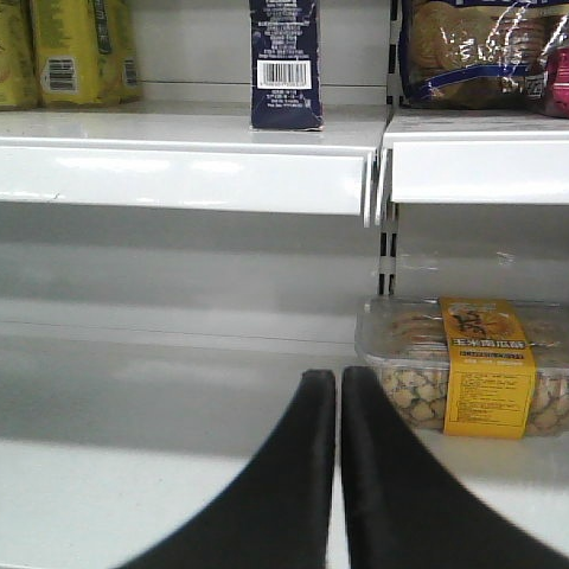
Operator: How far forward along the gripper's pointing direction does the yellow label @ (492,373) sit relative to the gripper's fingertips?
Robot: approximately 0.342 m
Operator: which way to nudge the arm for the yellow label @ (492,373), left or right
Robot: right
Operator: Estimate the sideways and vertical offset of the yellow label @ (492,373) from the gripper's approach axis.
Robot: 0.140 m right, 0.204 m down
